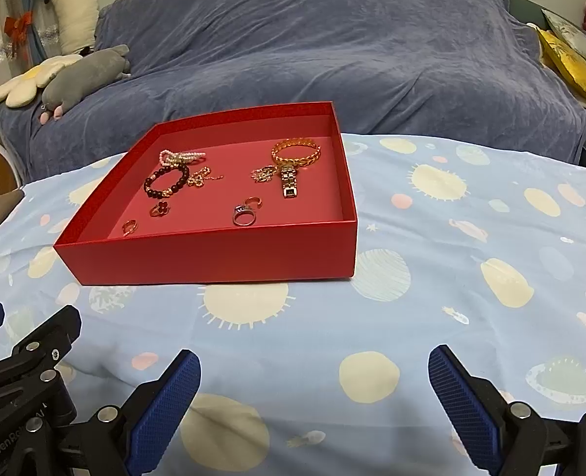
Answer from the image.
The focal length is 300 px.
real distance pixel (300, 209) to pixel (329, 80) = 604 mm
pixel (160, 465) distance from viewpoint = 118 mm
pixel (565, 326) to pixel (121, 129) dist = 1073 mm
more distant of pixel (419, 100) / pixel (300, 209) = pixel (419, 100)
pixel (430, 81) distance from lens = 696 mm
pixel (121, 129) camera distance = 799 mm
farther object (pixel (565, 326) | pixel (329, 80)) = pixel (329, 80)
